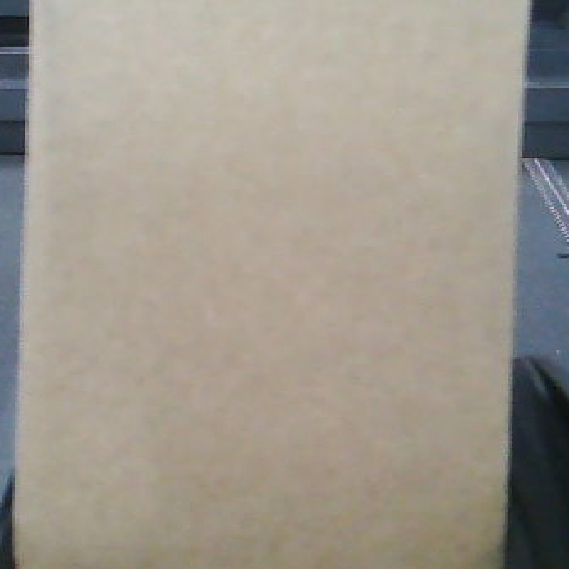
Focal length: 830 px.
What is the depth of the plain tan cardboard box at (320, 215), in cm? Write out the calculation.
Physical span ≈ 4.8 cm
Edges: (25, 209), (515, 220)
Span in the image = √((515 - 25)² + (220 - 209)²) = 490 px
Distance from the camera = focal length · physical span / span in the image = 830 · 4.8 / 490 = 8.1 cm
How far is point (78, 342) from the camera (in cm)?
8.1
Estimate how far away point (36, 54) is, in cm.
8.0
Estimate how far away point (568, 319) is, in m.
0.607
